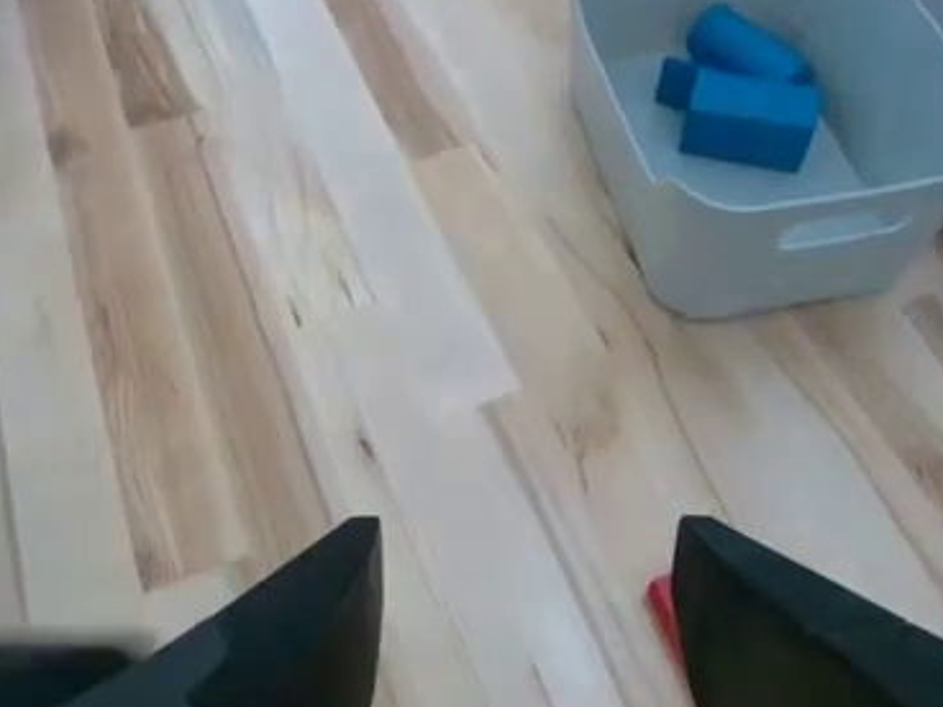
Query: Which side of the gripper, from the camera's view, would a correct description put the block at (734, 44) on, left or right?
Result: right
Query: Would a gripper entering from the left border of the photo reach the block at (734, 44) sooner than one entering from the right border?
Result: no
